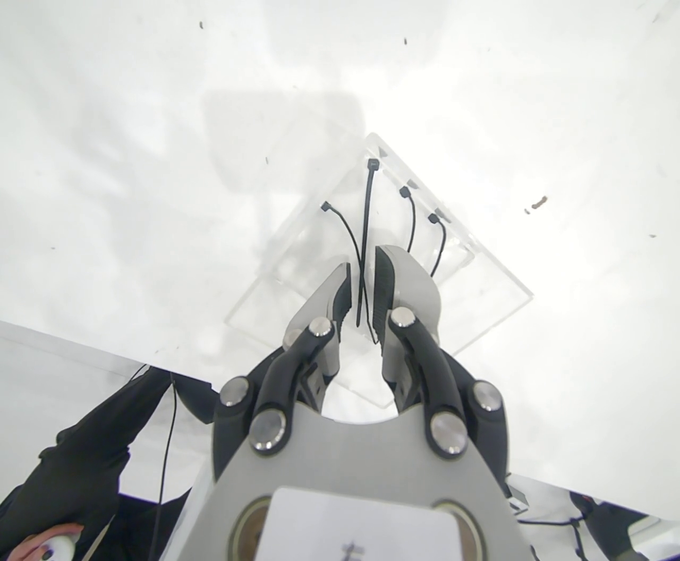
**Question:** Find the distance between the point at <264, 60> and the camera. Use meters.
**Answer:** Depth: 0.096 meters.

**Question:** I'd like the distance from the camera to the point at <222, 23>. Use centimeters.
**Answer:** Estimated at 9.1 centimeters.

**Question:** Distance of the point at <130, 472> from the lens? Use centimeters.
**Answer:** The depth is 130.1 centimeters.

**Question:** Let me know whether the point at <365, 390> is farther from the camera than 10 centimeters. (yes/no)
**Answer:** Yes

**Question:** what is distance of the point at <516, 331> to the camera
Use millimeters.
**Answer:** 163 millimeters.

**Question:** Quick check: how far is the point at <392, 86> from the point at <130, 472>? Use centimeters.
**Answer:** Best guess: 214.7 centimeters.

